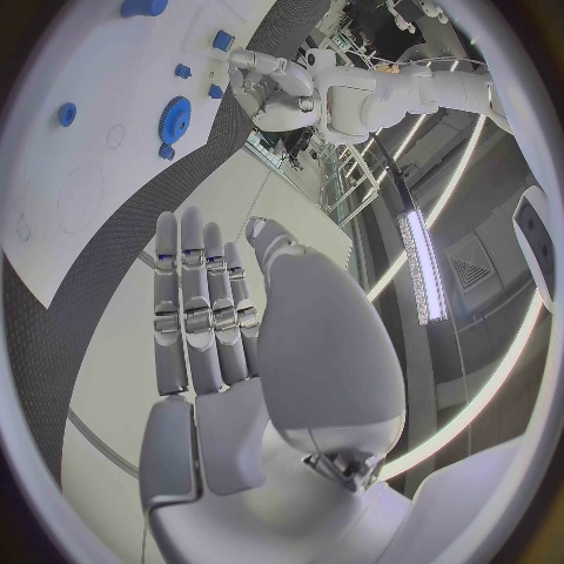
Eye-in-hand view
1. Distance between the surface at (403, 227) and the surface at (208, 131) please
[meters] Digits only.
0.729
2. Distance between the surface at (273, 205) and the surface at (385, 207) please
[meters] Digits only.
2.277
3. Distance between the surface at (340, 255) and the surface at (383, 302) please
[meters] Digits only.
1.226
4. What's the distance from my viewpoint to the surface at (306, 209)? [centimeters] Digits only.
136.1
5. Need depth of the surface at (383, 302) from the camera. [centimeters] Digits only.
205.8
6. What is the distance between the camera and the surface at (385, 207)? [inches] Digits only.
91.0
